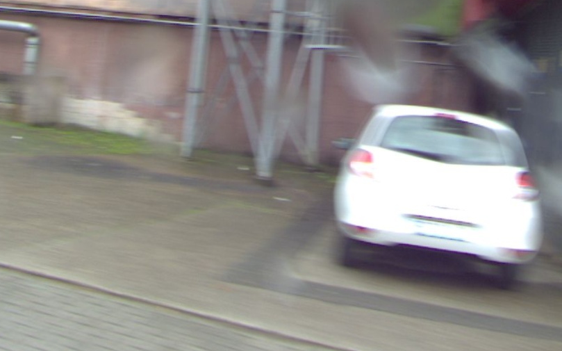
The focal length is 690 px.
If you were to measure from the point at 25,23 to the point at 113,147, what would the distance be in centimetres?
385

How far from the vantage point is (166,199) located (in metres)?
9.32

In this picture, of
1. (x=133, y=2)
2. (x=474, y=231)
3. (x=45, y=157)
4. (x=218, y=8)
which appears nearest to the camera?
(x=474, y=231)

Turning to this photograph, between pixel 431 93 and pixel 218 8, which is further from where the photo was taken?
pixel 431 93

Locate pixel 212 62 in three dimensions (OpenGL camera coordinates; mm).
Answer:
(-1469, 2364, -14882)

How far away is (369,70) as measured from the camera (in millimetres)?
14334

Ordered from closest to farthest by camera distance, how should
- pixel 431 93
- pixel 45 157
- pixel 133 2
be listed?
1. pixel 45 157
2. pixel 431 93
3. pixel 133 2

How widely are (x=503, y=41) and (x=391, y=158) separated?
28.6 ft

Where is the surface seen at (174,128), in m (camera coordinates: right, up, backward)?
(-2.33, 1.02, -15.20)

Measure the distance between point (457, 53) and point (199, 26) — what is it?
5004mm

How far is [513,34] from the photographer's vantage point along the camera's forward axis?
510 inches

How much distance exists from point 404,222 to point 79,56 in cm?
1149

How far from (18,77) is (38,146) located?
11.5ft

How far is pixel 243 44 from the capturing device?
1203 centimetres

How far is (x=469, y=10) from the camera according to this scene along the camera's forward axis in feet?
37.4

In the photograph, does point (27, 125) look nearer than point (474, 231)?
No

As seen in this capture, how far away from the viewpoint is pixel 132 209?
8.22m

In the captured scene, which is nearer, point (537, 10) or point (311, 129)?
point (537, 10)

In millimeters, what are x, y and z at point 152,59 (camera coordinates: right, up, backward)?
(-2820, 2472, -15118)

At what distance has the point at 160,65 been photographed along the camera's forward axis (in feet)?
49.5

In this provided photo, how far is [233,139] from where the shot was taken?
590 inches

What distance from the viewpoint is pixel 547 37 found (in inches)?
377

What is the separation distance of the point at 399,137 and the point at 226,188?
5.69 m
